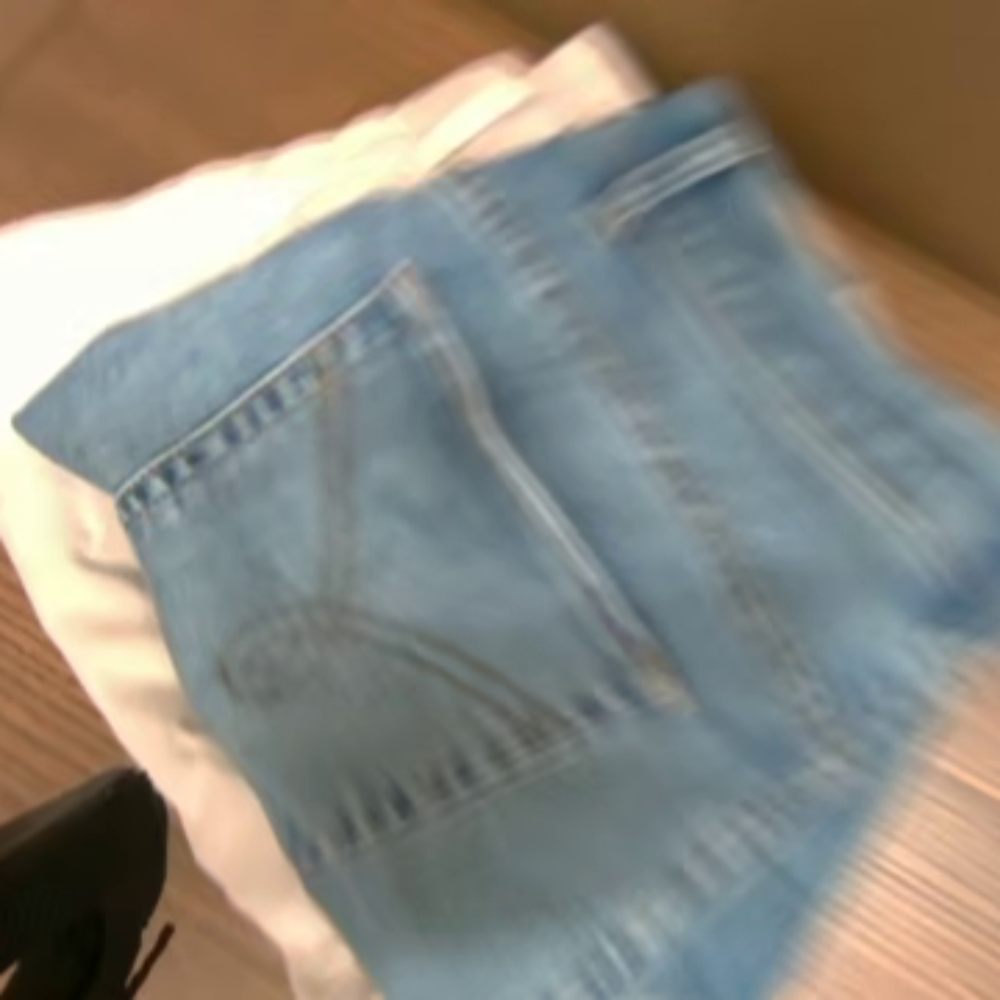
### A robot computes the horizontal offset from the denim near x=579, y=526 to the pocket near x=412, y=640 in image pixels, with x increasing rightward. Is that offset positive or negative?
negative

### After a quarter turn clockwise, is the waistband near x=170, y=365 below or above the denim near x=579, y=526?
above

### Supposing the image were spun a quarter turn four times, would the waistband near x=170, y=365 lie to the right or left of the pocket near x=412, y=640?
left

